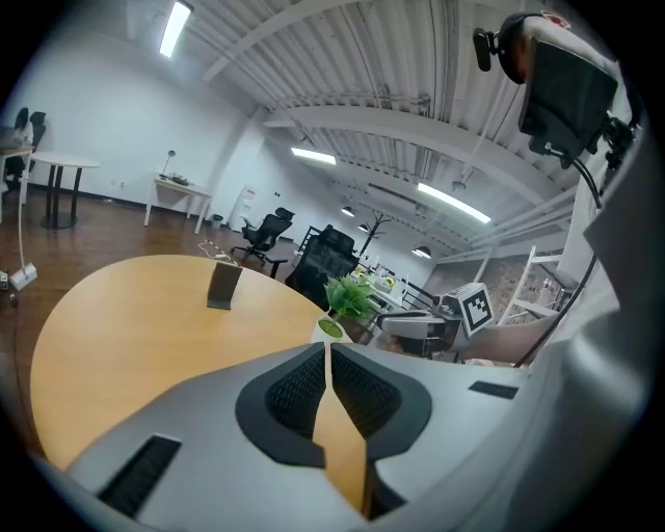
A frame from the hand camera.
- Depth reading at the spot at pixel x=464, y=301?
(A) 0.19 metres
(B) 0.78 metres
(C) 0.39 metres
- A
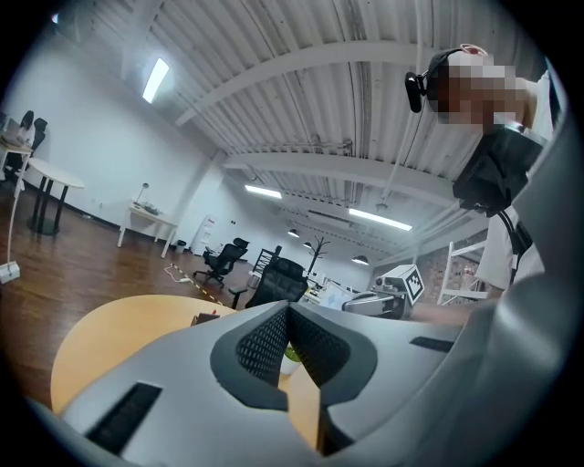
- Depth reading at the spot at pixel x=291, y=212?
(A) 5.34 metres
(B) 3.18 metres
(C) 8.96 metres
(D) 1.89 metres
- A
